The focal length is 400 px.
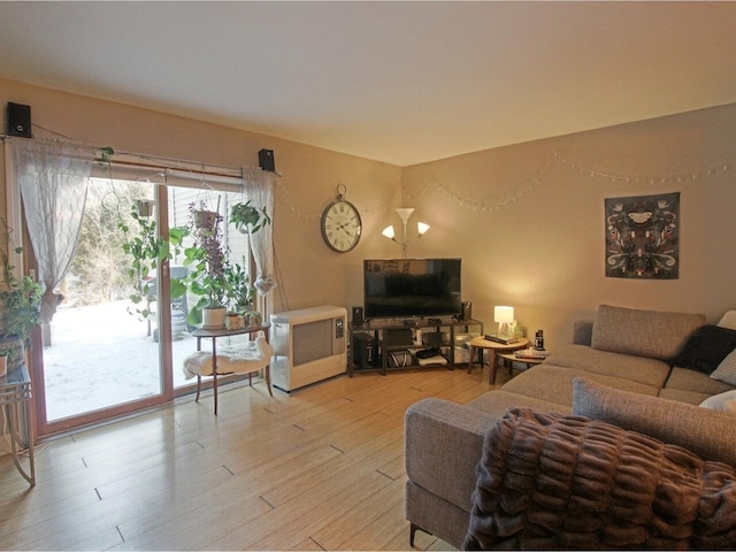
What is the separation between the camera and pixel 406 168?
5.28 m

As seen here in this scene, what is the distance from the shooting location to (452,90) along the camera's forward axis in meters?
2.76

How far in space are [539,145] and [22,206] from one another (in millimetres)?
4370

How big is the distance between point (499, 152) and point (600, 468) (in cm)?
382

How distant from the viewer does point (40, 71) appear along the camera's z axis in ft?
8.02

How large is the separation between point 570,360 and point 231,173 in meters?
3.32

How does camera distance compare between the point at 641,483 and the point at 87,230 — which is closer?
the point at 641,483

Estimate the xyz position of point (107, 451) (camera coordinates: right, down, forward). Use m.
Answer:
(-1.73, 1.17, 2.65)

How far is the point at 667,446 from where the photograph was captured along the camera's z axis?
1.21m

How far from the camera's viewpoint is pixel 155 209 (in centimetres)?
330

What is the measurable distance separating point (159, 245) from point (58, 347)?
1021 millimetres

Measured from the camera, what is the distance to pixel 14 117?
8.33ft

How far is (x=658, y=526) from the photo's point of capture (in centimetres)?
107

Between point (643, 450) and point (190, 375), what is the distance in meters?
3.15

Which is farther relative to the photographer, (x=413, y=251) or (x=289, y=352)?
(x=413, y=251)

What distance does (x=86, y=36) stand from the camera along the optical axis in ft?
6.64

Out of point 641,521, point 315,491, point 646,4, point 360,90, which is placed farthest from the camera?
point 360,90

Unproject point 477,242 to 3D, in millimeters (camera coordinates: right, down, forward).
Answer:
(1278, -395, 4629)

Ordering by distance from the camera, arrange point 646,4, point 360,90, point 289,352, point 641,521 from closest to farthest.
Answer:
1. point 641,521
2. point 646,4
3. point 360,90
4. point 289,352

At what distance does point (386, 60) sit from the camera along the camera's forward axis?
2.30 meters

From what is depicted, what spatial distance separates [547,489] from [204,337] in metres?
2.75

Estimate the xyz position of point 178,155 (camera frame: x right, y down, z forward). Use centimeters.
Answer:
(-157, -100, 330)

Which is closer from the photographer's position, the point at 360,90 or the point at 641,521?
the point at 641,521
